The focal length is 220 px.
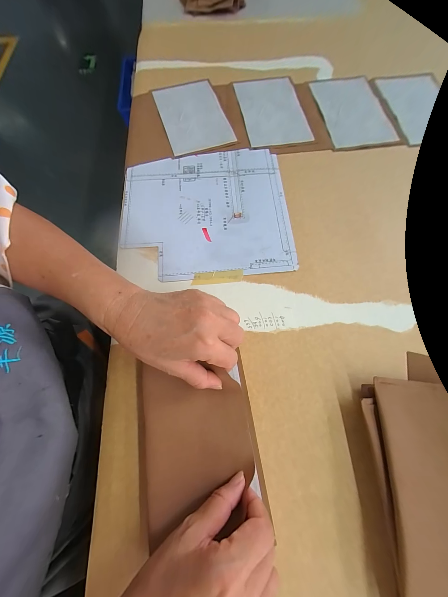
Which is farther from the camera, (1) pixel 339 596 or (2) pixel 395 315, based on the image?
(2) pixel 395 315

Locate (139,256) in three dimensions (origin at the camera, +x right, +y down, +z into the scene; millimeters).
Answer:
(-119, -59, 310)

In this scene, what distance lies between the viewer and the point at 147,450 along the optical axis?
8.61 inches

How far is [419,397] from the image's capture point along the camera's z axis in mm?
233

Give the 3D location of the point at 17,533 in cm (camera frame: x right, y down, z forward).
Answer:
(-14.4, 16.4, 15.5)

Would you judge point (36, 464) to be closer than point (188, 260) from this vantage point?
Yes

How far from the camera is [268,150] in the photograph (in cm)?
37.4

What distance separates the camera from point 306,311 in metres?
0.284

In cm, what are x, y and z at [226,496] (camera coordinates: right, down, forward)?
(0.3, 17.8, 20.0)

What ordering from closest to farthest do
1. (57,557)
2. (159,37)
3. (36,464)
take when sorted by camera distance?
(36,464), (57,557), (159,37)

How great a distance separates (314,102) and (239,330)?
0.456 metres

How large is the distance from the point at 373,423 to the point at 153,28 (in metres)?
0.838

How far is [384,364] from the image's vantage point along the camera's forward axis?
0.259 m

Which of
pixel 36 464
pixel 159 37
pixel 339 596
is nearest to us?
pixel 36 464

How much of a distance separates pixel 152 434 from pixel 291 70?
0.659 m

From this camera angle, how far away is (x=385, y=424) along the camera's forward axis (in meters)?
0.224

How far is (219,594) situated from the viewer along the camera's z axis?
0.141m

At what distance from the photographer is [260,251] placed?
0.310 m

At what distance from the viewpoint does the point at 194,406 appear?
9.42 inches

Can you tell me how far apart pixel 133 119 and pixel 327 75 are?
1.271 feet

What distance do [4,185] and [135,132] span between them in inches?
12.19

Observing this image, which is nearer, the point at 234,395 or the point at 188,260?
the point at 234,395

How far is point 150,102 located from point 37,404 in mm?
499
